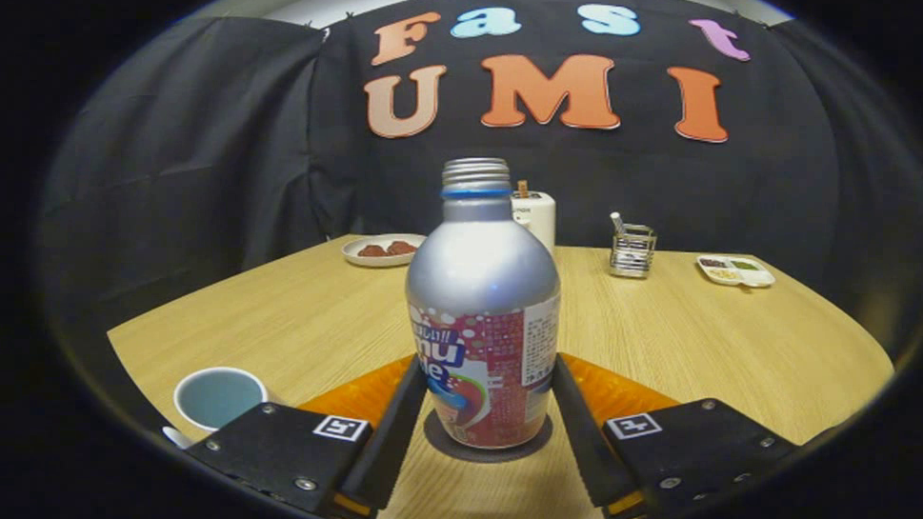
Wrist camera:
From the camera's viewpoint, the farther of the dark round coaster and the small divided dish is the small divided dish.
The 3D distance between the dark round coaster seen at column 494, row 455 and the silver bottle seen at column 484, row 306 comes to 15.0 cm.
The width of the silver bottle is 6.1 cm.
